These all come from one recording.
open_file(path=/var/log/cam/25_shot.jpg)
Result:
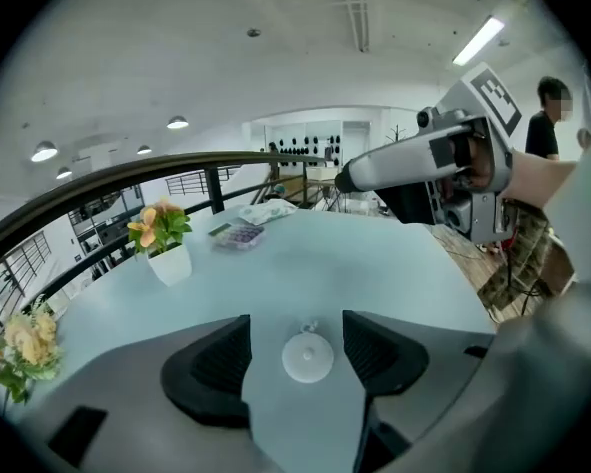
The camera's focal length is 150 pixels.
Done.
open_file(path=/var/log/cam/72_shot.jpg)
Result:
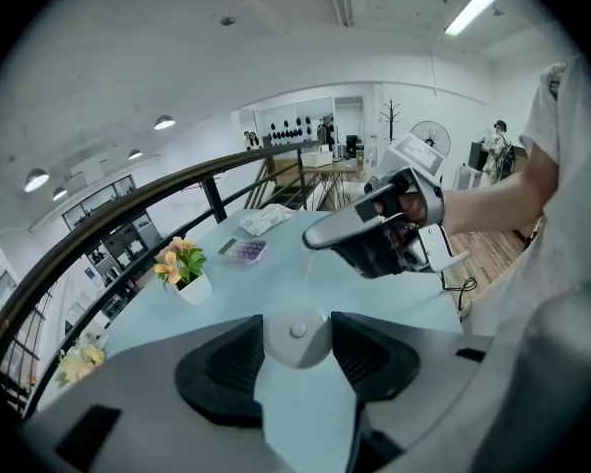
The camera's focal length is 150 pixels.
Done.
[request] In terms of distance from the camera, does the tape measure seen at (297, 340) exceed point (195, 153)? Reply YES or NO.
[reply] NO
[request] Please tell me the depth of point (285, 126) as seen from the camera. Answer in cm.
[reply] Approx. 424 cm
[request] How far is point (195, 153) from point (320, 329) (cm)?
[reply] Approx. 573 cm
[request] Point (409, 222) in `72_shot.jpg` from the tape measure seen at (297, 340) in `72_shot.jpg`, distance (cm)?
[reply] Approx. 16 cm
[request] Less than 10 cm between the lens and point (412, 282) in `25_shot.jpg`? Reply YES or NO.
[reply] NO
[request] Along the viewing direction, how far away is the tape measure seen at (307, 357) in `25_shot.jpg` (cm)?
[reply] Approx. 13 cm
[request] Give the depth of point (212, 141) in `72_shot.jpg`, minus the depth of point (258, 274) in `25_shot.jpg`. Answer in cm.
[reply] 340 cm
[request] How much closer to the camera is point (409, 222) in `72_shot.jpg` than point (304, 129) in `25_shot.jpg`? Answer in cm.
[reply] 413 cm
